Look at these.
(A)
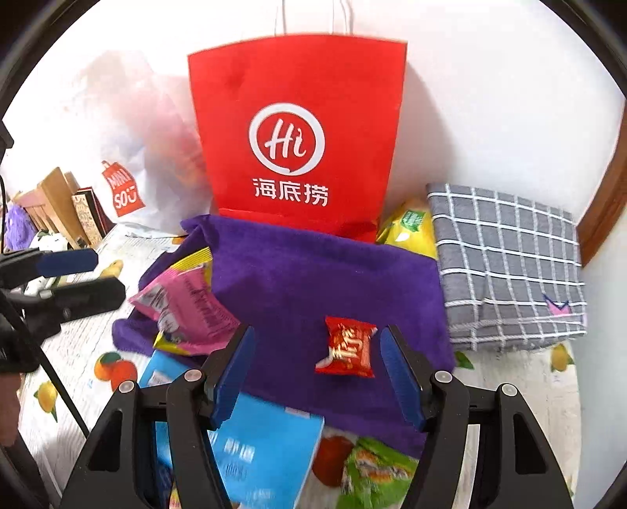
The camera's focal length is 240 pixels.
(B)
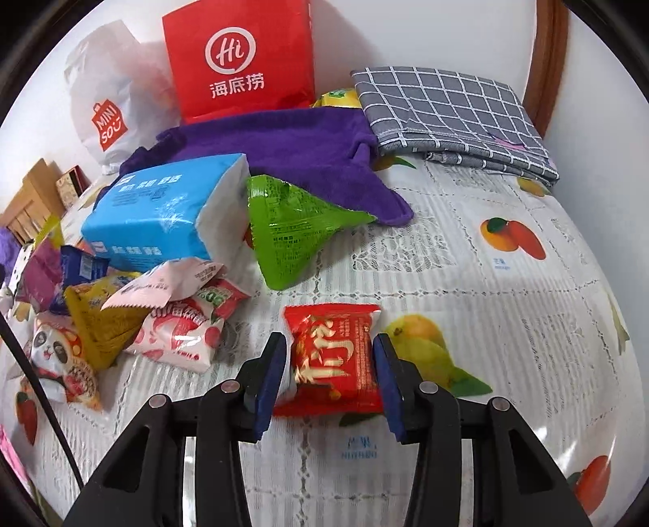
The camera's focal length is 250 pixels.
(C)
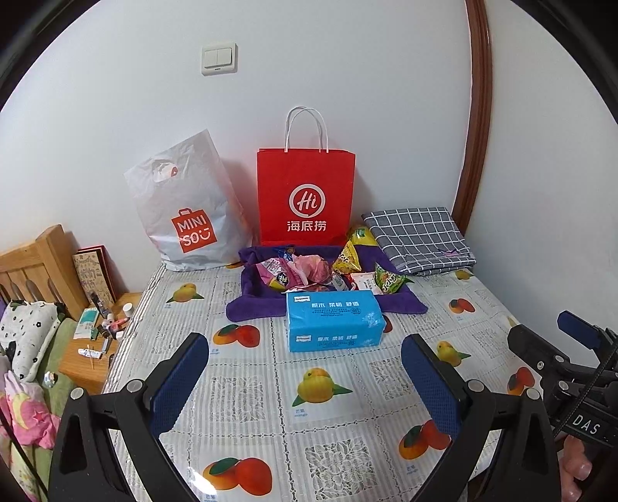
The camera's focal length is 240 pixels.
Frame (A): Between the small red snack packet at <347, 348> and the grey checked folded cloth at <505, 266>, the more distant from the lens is the grey checked folded cloth.
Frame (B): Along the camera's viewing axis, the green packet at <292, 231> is 0.142 m out.
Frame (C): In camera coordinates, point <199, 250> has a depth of 0.514 m.
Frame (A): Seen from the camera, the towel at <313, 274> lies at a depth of 0.301 m.
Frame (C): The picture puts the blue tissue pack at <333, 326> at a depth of 0.348 m.
